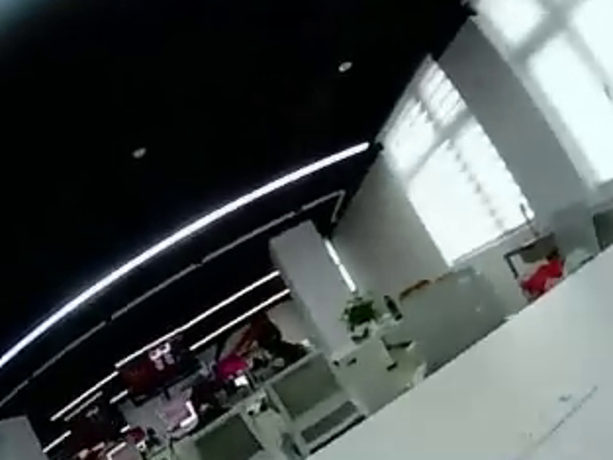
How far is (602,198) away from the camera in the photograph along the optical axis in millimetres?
2329

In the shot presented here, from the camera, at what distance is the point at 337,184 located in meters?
6.09

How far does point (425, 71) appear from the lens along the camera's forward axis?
378.6 centimetres

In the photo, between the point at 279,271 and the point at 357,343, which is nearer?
the point at 357,343

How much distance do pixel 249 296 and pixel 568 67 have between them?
5196mm

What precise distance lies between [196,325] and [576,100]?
547.0cm

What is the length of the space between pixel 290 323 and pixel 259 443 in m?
4.00

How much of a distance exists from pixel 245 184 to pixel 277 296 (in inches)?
90.08

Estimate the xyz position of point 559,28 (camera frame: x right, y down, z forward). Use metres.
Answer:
(1.493, -1.441, 2.141)

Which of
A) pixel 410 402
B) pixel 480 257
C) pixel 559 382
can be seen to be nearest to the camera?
pixel 559 382

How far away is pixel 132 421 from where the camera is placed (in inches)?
122.17

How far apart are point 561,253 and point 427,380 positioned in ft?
5.90

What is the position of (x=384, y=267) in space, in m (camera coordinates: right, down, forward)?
(1.238, 0.590, 6.492)

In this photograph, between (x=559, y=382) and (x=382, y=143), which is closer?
(x=559, y=382)

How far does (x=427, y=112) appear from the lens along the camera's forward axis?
13.310ft

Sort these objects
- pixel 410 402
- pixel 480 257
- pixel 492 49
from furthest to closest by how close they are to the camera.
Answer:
pixel 480 257
pixel 492 49
pixel 410 402

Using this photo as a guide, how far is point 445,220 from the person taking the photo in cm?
458.4

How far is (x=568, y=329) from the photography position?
67.3 centimetres

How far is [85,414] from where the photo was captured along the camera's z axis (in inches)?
119.35

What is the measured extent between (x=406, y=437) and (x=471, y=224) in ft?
12.53

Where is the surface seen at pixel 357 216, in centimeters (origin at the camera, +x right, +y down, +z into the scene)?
(82.0, -22.1, 677.2)

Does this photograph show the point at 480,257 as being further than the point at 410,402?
Yes

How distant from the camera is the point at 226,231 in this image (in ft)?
18.11
